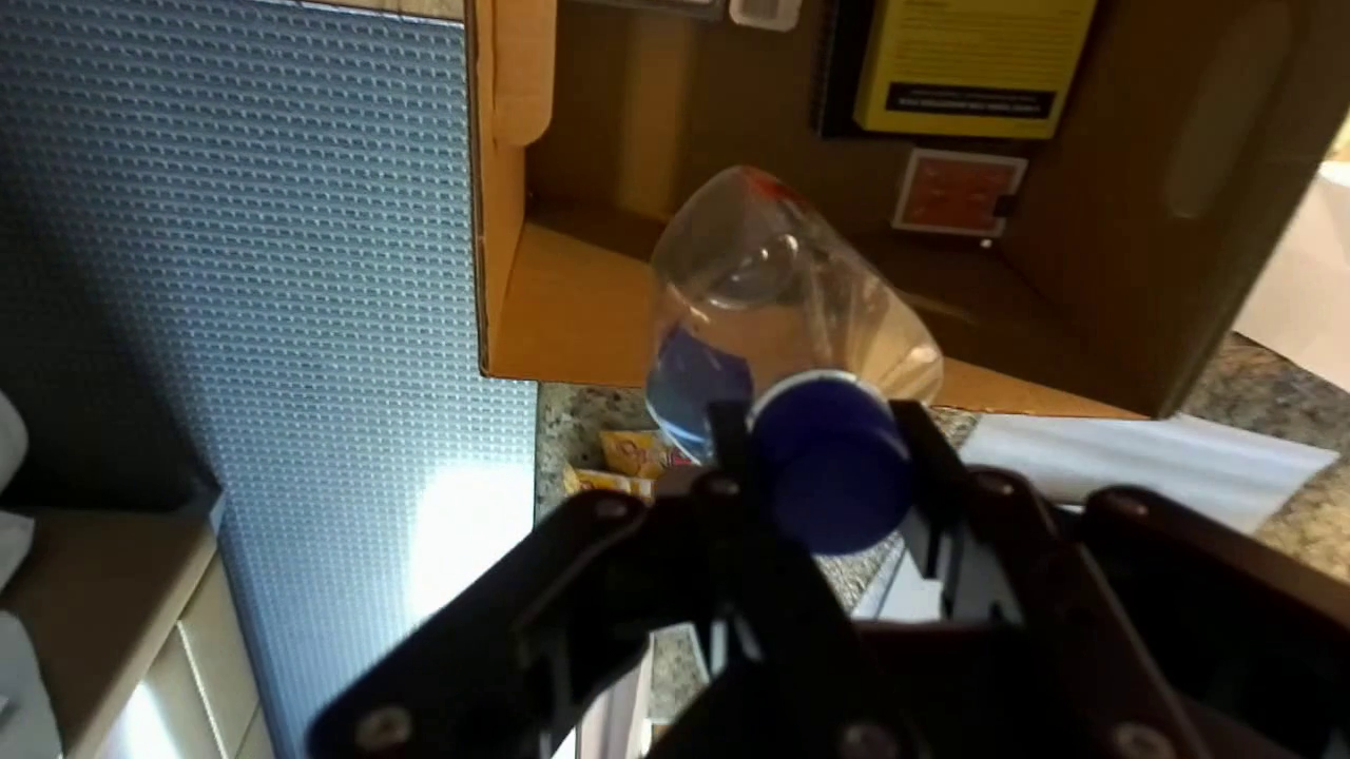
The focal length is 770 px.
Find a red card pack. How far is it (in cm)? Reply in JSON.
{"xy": [958, 192], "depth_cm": 60.5}
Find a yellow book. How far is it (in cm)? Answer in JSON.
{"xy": [976, 62], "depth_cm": 52.9}
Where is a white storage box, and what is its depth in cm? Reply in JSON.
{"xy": [1308, 289], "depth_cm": 60.9}
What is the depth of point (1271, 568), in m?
0.106
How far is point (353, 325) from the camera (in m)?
1.585
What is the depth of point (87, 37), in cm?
125.4
